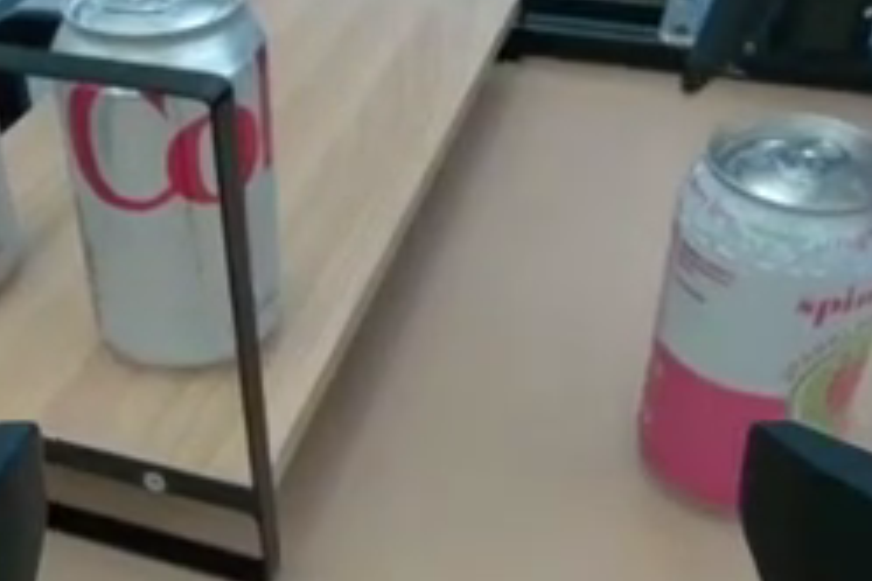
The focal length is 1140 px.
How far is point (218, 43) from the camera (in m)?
0.331
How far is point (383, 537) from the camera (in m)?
0.387
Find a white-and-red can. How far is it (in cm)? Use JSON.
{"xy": [789, 201], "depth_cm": 32.2}
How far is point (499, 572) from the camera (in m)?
0.373
